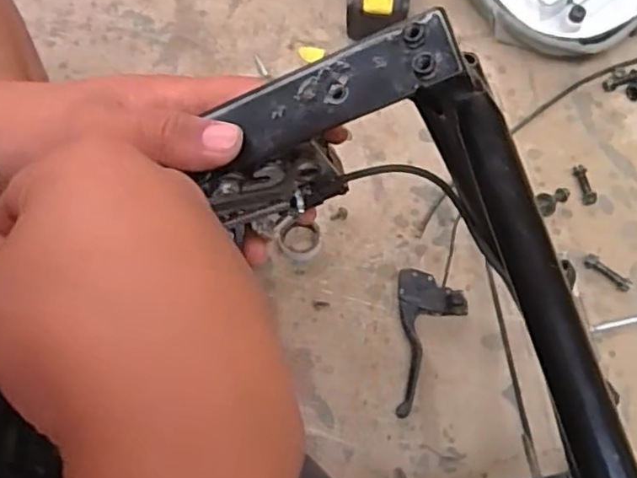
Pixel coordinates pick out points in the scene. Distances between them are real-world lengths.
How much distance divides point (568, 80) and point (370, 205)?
31.3 centimetres

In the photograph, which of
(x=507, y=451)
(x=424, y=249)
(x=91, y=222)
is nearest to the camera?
(x=91, y=222)

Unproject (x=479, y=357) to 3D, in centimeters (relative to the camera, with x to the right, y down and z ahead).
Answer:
(17.4, 12.8, 64.8)

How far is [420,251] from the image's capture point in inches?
27.57

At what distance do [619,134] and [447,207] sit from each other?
0.774ft

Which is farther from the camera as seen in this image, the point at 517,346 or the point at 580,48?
the point at 580,48

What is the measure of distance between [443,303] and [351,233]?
13.7 cm

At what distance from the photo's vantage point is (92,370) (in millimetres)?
140

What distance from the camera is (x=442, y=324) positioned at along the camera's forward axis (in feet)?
2.160

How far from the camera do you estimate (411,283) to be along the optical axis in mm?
664

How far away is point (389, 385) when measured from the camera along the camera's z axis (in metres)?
0.640

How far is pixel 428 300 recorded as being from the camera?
2.131 feet

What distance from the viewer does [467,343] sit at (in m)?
0.652

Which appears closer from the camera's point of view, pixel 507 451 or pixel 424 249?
pixel 507 451

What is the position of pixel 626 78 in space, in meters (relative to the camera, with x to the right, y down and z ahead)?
(0.391, -0.201, 0.772)

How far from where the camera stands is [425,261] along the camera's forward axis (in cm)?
69.6

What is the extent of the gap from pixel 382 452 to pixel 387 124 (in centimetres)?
38.6

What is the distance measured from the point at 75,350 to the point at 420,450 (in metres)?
0.530

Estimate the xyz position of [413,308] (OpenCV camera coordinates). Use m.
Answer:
(0.103, 0.075, 0.654)

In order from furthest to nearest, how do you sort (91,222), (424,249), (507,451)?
(424,249), (507,451), (91,222)

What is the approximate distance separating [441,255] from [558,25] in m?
0.347

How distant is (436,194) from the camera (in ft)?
2.377
